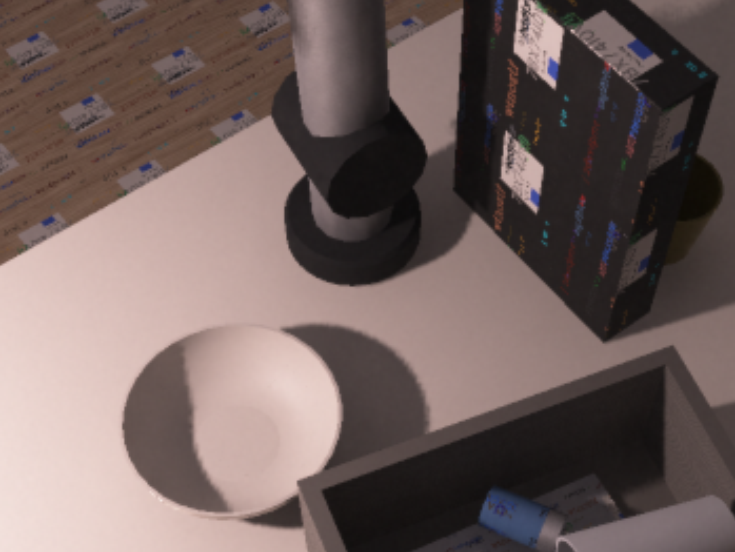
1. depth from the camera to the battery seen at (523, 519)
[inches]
38.0 in
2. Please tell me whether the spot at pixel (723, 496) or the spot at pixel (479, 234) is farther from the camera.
the spot at pixel (479, 234)
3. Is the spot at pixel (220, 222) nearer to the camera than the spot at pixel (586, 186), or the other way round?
the spot at pixel (586, 186)
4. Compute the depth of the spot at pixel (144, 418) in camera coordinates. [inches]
41.9 in
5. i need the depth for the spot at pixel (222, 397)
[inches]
43.2 in
